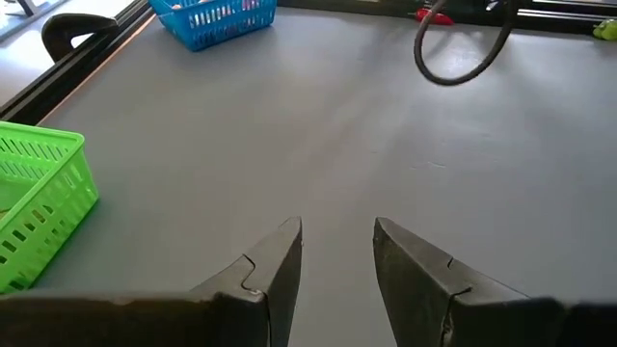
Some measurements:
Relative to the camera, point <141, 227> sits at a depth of nine inches.
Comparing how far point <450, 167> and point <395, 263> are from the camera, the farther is point <450, 167>.
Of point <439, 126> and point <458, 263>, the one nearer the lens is point <458, 263>.
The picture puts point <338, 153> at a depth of eleven inches.
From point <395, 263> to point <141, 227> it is eight inches.
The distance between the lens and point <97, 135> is eleven inches.
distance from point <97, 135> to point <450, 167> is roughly thirteen inches
